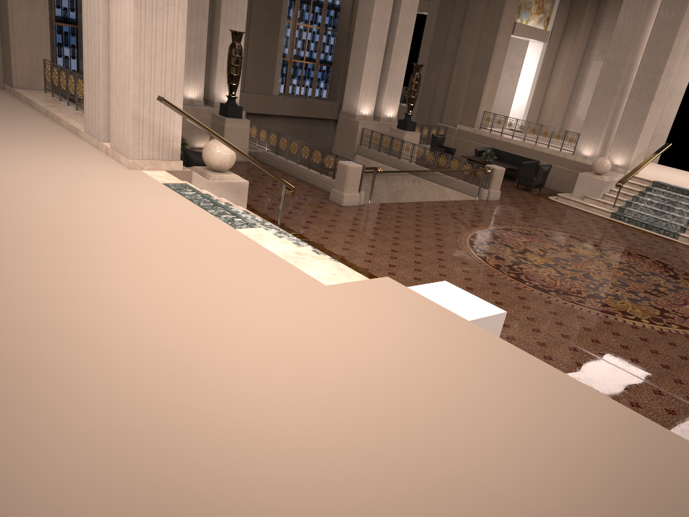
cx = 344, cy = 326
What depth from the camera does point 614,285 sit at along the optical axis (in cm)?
1017

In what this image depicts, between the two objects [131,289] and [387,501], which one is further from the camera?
[131,289]

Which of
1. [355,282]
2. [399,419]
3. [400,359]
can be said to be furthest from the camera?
[355,282]

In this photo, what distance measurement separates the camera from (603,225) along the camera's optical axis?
14.6 metres

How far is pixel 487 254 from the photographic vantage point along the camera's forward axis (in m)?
10.5

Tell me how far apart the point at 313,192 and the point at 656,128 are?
50.2 feet

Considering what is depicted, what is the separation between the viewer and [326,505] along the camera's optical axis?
2740 mm

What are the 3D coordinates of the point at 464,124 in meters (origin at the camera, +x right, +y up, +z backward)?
(4.22, 7.11, -20.84)

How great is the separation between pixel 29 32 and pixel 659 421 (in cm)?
1242

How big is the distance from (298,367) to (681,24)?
16.5m

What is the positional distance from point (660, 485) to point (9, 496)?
3291mm

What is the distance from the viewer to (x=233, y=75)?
13471 mm

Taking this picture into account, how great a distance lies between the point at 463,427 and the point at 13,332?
9.19 feet

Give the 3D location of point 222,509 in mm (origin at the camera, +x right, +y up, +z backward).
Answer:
(-537, -803, -2608)

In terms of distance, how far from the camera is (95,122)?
847 cm

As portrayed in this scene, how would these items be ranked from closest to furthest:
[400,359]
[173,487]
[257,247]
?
[173,487] → [400,359] → [257,247]

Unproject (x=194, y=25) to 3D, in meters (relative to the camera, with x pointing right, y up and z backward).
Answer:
(-3.49, 7.02, -13.81)

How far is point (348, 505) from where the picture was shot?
276 centimetres

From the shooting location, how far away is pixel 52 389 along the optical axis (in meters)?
3.19

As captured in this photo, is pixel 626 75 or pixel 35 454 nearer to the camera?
pixel 35 454

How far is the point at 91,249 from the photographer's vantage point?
5070 millimetres

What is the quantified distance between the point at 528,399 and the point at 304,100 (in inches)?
886

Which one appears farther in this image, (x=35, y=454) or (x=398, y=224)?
(x=398, y=224)
